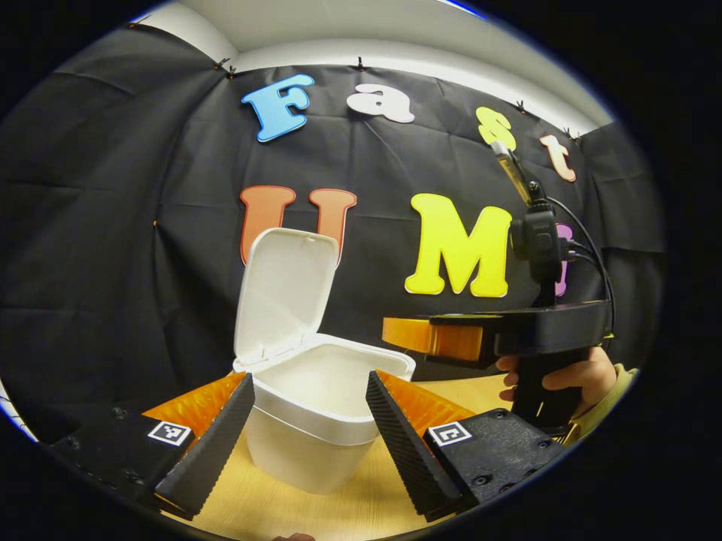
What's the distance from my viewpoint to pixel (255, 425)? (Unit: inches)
8.8 inches
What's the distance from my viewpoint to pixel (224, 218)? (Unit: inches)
22.7 inches
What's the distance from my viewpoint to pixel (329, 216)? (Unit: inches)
24.4 inches
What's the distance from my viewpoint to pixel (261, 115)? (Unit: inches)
23.3 inches
